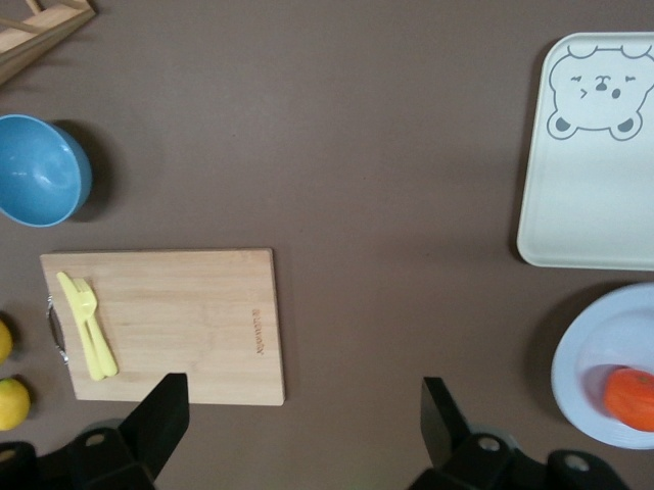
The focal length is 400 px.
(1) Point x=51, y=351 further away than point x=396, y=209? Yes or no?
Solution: yes
